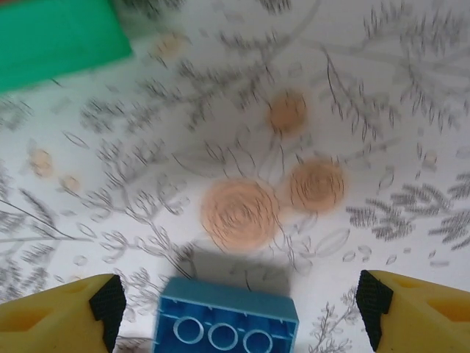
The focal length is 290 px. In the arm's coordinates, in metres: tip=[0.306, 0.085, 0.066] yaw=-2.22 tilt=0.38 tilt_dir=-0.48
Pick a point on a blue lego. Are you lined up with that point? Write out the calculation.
Blue lego: at (203, 316)
Going straight down, the gripper lands at: (246, 239)
Error right in the picture: about -0.021 m
Error up in the picture: about -0.032 m
Picture right, in the arm's axes = (cos(yaw), sin(yaw)) = (cos(-2.22), sin(-2.22)) = (-0.605, -0.797)
Picture up, in the arm's axes = (-sin(yaw), cos(yaw)) = (0.797, -0.605)
Move = error right * picture right + error up * picture up = -0.021 * (-0.605, -0.797) + (-0.032) * (0.797, -0.605) = (-0.013, 0.036) m
Target = tip + move = (0.306, 0.085) + (-0.013, 0.036) = (0.293, 0.121) m
Length of the move = sqrt((-0.013)^2 + 0.036^2) = 0.038 m
Lined up (within 0.02 m)? 0.038 >= 0.02, so no
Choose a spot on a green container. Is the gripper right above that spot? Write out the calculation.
Green container: at (51, 38)
Going straight down, the gripper lands at: (246, 239)
Error right in the picture: about -0.069 m
Error up in the picture: about 0.087 m
Picture right, in the arm's axes = (cos(yaw), sin(yaw)) = (cos(-2.22), sin(-2.22)) = (-0.605, -0.797)
Picture up, in the arm's axes = (-sin(yaw), cos(yaw)) = (0.797, -0.605)
Move = error right * picture right + error up * picture up = -0.069 * (-0.605, -0.797) + 0.087 * (0.797, -0.605) = (0.111, 0.002) m
Target = tip + move = (0.306, 0.085) + (0.111, 0.002) = (0.417, 0.087) m
Length of the move = sqrt(0.111^2 + 0.002^2) = 0.111 m
Lined up (within 0.02 m)? 0.111 >= 0.02, so no
